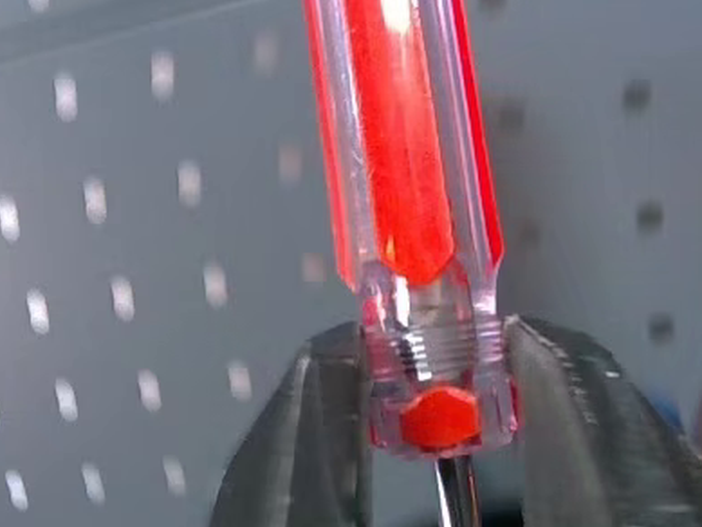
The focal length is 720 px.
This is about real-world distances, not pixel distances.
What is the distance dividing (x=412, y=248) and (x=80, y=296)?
4.44 inches

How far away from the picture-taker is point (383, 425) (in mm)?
99

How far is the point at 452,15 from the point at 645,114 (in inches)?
2.31

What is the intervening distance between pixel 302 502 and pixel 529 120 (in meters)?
0.103

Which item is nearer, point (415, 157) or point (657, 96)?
point (415, 157)

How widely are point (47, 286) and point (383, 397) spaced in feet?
0.379

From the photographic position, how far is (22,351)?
187 millimetres

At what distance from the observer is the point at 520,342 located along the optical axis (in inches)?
3.75

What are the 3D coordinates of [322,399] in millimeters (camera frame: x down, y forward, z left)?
(15, 81, 3)

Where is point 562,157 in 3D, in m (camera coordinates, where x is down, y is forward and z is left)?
(-0.022, 0.145, -0.043)

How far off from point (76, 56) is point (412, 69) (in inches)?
3.88

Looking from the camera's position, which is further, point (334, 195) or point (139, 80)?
point (139, 80)

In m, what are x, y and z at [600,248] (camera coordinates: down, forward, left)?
(-0.003, 0.147, -0.052)

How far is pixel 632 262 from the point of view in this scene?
5.76 inches

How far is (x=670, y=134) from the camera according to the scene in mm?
139

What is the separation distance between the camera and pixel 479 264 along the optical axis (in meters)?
0.099

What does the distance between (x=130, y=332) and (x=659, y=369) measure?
125 millimetres

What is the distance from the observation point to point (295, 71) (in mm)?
153

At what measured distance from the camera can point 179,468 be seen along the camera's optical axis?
18.4 centimetres

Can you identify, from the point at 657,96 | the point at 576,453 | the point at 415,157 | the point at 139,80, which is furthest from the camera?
the point at 139,80

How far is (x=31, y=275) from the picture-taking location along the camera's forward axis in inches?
7.14

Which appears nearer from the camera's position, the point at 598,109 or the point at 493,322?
the point at 493,322

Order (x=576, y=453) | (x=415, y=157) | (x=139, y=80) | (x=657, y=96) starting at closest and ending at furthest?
(x=576, y=453)
(x=415, y=157)
(x=657, y=96)
(x=139, y=80)
